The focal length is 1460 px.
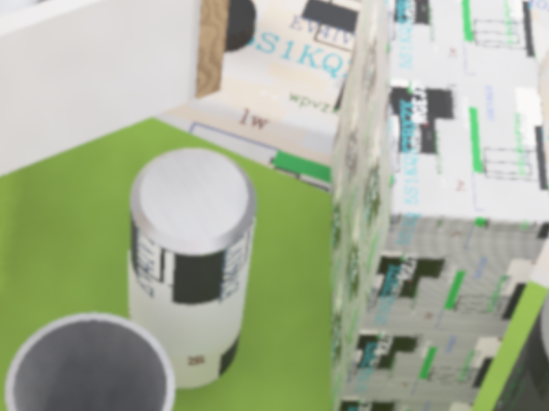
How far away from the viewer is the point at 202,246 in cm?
60.2

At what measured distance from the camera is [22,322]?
72.4cm

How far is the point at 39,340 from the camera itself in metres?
0.606

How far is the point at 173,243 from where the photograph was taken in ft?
1.973

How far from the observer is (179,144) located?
0.790m

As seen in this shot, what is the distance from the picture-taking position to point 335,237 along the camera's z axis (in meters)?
0.745

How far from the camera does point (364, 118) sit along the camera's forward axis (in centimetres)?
64.6

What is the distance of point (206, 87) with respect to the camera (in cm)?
64.3

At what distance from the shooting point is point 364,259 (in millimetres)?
615
